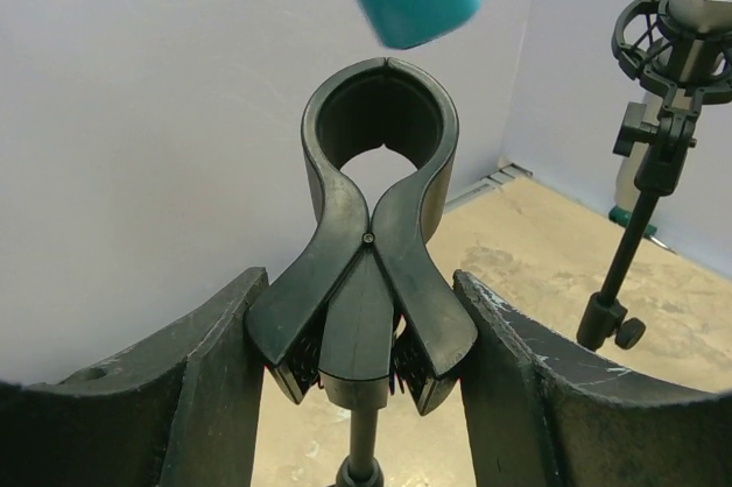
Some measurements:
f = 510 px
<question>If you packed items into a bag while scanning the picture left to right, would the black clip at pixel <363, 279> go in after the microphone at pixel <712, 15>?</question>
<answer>no</answer>
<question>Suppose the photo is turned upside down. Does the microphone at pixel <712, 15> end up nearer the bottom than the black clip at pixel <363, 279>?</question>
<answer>yes</answer>
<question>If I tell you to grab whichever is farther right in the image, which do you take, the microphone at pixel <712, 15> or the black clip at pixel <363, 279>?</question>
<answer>the microphone</answer>
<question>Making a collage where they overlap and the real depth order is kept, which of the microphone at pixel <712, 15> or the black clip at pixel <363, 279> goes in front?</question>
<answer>the black clip</answer>
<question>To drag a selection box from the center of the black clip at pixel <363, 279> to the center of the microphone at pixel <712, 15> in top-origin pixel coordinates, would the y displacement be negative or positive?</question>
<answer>negative</answer>
